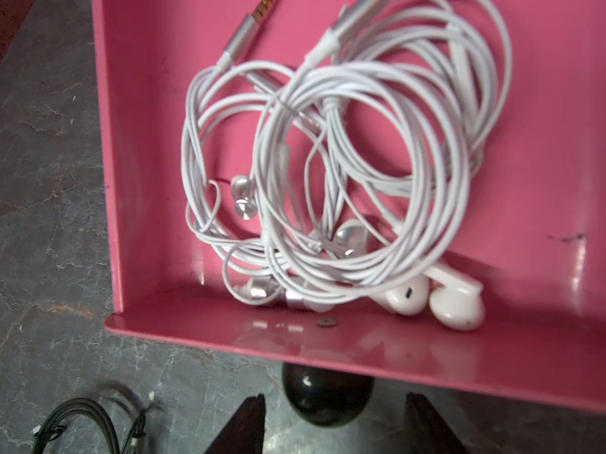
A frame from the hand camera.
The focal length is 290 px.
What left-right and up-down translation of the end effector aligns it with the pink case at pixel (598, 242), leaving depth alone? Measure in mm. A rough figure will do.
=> right: 80, up: 51
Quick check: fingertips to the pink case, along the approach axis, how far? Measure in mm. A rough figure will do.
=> 16
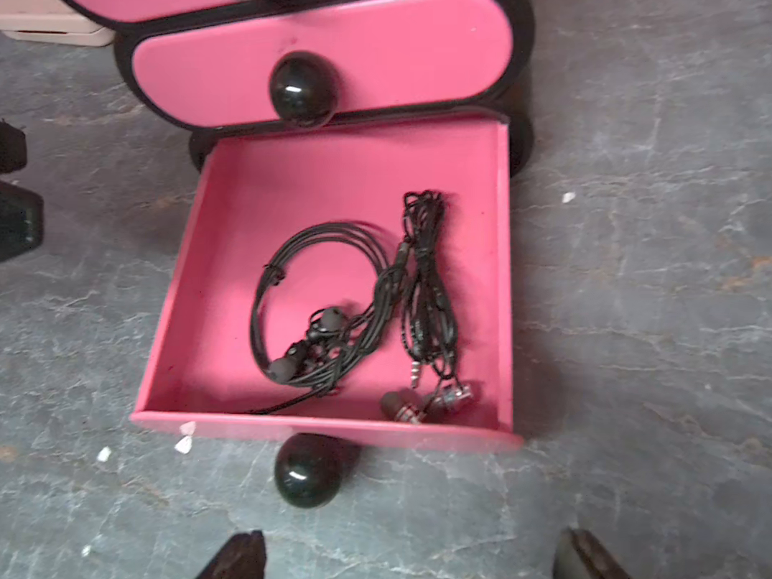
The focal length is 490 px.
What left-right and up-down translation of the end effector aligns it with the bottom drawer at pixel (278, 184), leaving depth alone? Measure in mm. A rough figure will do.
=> left: 78, up: 5
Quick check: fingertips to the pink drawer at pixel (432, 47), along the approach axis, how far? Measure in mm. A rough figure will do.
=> 162
